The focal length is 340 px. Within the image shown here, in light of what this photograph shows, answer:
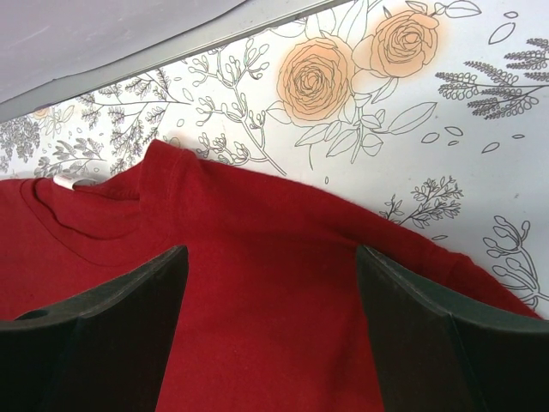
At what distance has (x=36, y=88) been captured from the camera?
0.970 ft

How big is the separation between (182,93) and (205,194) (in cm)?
6.8

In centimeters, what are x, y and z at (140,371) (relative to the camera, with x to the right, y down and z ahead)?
(-3.9, 4.7, 9.7)

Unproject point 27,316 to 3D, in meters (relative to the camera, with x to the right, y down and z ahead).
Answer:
(-0.054, 0.023, 0.072)

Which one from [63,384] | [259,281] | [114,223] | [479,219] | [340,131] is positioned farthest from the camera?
[114,223]

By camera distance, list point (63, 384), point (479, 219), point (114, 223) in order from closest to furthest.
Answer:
point (63, 384)
point (479, 219)
point (114, 223)

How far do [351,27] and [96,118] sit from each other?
0.640ft

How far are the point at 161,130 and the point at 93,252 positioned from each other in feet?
0.366

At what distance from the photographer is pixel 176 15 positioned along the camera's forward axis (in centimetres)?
19.6

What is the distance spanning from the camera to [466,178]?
13.0 centimetres

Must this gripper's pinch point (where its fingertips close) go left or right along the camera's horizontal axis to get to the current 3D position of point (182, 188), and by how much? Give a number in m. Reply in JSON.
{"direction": "left", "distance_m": 0.050}

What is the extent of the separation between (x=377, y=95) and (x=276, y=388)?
0.153 meters

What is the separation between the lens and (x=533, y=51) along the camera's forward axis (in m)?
0.116

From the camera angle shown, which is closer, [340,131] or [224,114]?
[340,131]

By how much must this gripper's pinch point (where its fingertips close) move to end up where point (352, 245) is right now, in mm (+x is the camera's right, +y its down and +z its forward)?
(36, -3, 2)

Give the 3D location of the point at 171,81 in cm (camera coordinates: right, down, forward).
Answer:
(-6.4, -7.9, 20.6)

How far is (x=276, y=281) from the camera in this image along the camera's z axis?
0.172m

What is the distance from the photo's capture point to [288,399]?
173 millimetres

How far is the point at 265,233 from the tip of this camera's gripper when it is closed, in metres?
0.023

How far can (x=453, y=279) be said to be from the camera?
13.2 centimetres

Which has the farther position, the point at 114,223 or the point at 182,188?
the point at 114,223

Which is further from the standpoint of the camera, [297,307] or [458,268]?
[297,307]

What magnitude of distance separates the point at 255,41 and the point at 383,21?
0.064m

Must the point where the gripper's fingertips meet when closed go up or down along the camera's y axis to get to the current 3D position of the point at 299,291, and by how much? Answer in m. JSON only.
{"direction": "down", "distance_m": 0.021}

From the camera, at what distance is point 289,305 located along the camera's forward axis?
0.170 metres

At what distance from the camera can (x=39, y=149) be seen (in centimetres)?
29.6

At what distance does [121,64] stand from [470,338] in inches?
10.22
